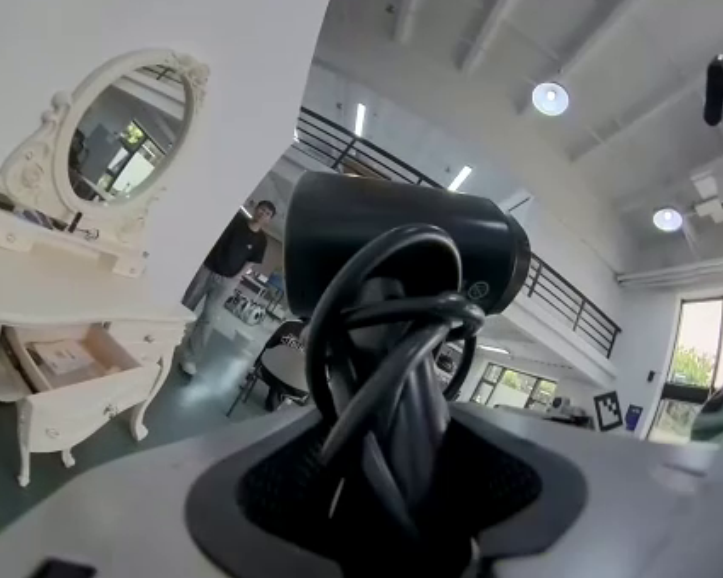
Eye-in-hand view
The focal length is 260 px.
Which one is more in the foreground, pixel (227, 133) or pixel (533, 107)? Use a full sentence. Between pixel (227, 133) and pixel (533, 107), the lens is nearest to pixel (227, 133).
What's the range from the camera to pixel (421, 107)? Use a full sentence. The distance between the lens and pixel (421, 107) is 4.12 metres.
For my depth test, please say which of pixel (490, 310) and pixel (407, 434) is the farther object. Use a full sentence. From the camera's viewpoint, the farther of pixel (490, 310) and pixel (407, 434) is pixel (490, 310).
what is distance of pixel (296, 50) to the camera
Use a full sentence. Along the camera's viewing axis, pixel (296, 50) is 1.12 metres out.
